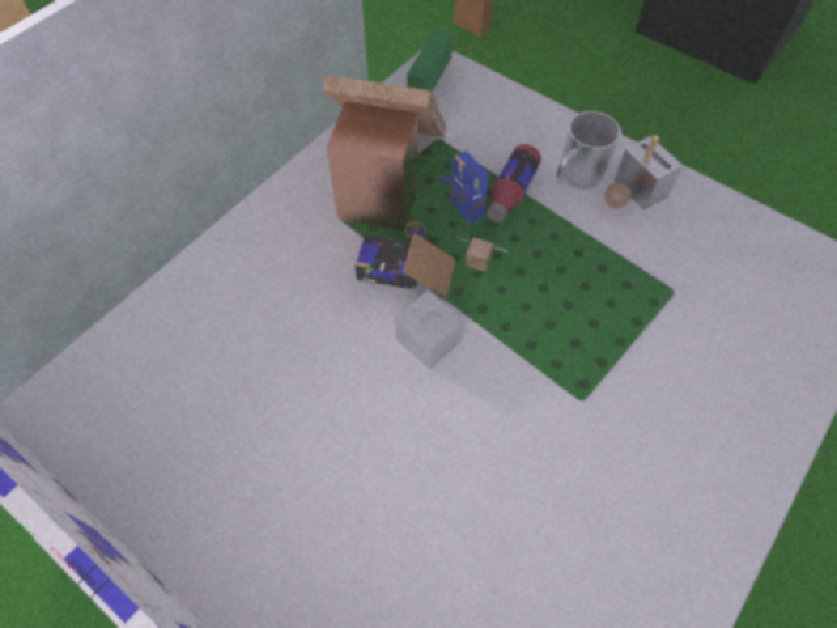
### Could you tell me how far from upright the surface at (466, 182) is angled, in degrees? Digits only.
1

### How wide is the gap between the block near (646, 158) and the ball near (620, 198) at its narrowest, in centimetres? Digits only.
1.2

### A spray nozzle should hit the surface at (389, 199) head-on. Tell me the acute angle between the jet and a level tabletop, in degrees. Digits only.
0

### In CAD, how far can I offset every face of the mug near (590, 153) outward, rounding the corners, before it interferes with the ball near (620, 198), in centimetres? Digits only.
2.4

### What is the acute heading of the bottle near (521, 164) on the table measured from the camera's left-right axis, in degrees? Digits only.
65

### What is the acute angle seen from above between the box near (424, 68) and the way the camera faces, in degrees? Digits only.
22

